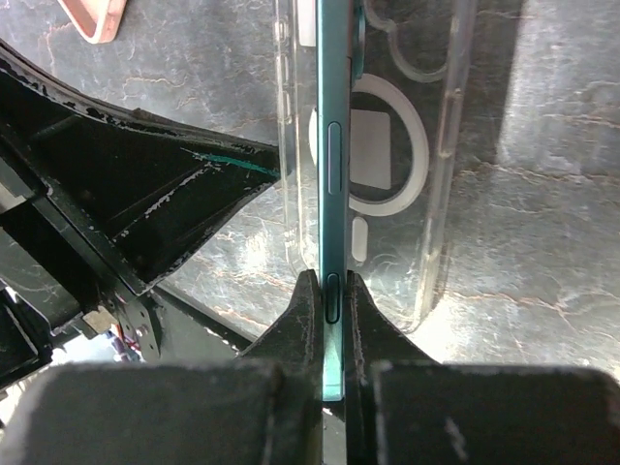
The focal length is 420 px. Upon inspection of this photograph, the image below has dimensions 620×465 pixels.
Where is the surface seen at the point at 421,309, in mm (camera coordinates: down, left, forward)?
(34, -49, 180)

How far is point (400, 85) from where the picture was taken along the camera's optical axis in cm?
14.5

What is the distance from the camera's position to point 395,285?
18.5 cm

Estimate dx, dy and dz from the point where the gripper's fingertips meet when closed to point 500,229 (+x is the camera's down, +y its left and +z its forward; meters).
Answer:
(-0.019, -0.058, -0.007)

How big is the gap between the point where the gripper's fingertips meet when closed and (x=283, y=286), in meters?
0.096

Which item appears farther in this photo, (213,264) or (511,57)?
(213,264)

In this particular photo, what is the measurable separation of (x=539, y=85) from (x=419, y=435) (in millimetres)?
119

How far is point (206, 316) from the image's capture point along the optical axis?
12.72 inches

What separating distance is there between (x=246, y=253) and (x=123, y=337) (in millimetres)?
270

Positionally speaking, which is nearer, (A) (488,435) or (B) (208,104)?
(A) (488,435)

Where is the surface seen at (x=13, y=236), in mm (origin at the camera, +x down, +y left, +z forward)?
(1, 83, 122)

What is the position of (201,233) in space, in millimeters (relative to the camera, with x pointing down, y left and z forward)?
(1, 43, 171)

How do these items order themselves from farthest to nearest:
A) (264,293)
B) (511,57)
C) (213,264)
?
(213,264)
(264,293)
(511,57)

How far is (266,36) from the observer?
175 millimetres

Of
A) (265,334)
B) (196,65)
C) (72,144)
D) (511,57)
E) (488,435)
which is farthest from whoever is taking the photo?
(196,65)

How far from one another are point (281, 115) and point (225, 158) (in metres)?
0.035

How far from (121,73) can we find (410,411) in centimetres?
28.1

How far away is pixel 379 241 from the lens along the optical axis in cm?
18.1

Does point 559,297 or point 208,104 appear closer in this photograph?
point 559,297

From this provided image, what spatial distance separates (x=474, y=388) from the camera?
0.104 ft

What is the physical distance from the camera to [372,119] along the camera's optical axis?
6.20 inches

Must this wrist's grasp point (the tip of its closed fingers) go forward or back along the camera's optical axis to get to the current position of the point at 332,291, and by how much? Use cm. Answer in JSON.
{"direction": "back", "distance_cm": 3.3}

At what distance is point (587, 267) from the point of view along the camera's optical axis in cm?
12.7

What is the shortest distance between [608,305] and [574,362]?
28mm

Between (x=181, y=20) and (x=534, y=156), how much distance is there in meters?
0.173

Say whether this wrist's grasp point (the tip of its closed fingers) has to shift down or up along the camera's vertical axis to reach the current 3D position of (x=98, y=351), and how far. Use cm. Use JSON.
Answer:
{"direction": "down", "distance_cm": 11.4}

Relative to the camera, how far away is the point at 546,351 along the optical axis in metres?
0.149
